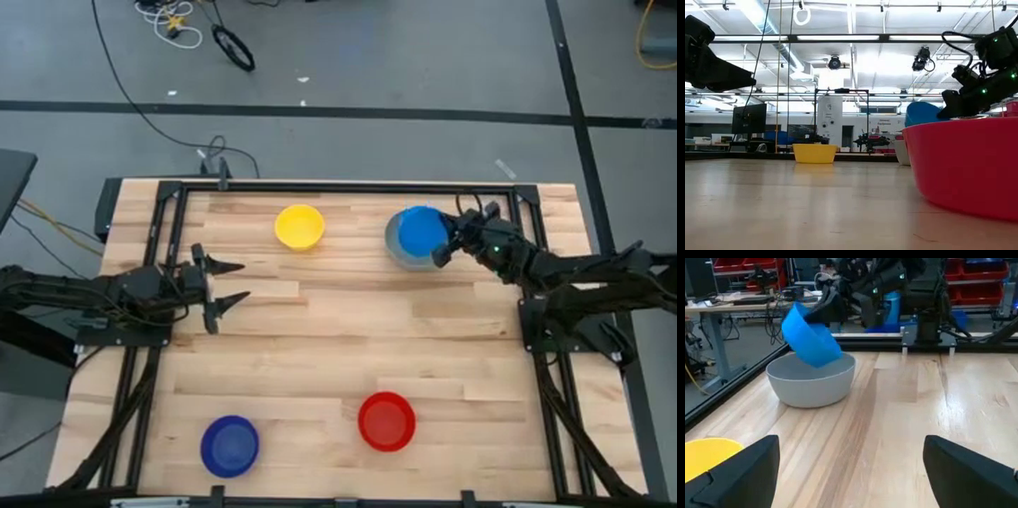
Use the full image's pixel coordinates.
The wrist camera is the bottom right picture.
Q1. Which way should the end effector shift to line up with the light blue bowl at <810, 333>, left or right?
A1. Left.

Q2. Left or right: where is the grey bowl at <806, 383> relative to the jaws?
A2. Left.

Q3. How much further along its pointing direction must the tool tip go to reach the level of the grey bowl at <806, 383> (millimetres)?
A3. Approximately 341mm.

